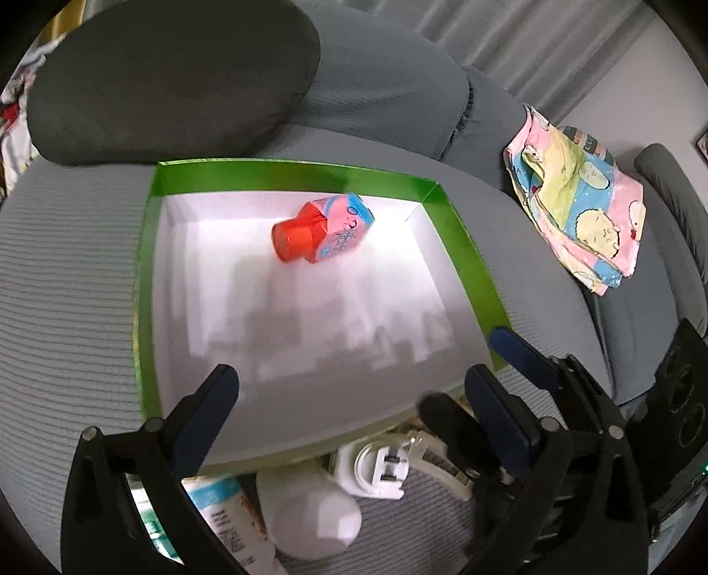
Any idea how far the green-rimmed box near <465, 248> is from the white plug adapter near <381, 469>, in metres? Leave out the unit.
0.211
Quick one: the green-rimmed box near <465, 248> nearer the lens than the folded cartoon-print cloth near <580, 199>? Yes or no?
Yes
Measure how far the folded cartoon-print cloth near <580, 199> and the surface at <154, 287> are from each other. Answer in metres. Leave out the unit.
0.945
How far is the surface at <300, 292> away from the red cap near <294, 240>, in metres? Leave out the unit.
0.046
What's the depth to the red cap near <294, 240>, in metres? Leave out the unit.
0.205
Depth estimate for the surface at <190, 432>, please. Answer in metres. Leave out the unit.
0.064
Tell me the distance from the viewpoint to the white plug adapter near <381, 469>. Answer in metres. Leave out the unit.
0.136
